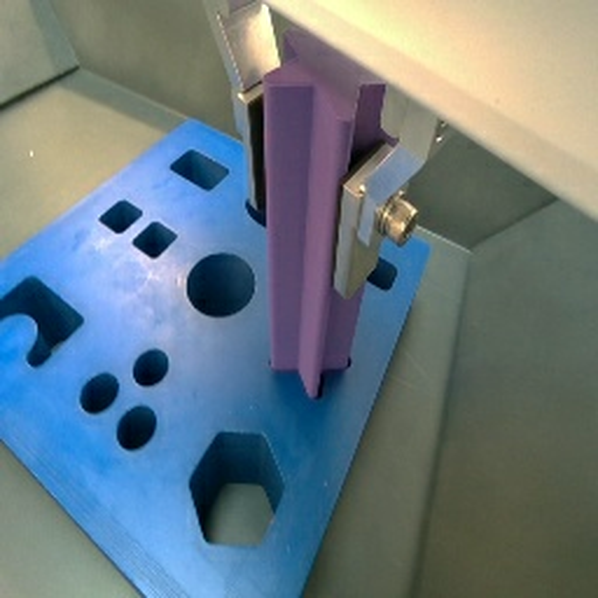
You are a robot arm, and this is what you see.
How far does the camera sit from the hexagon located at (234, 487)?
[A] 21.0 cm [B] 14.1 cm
[A] 21.0 cm
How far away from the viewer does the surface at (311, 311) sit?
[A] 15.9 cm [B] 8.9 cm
[A] 15.9 cm
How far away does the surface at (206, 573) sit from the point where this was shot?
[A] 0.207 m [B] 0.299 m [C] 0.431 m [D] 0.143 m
[D] 0.143 m
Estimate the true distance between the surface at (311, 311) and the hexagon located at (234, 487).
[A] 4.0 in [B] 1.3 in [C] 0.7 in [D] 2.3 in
[A] 4.0 in
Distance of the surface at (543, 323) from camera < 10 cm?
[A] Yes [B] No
[B] No
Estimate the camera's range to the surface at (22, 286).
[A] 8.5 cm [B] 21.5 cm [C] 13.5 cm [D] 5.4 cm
[B] 21.5 cm
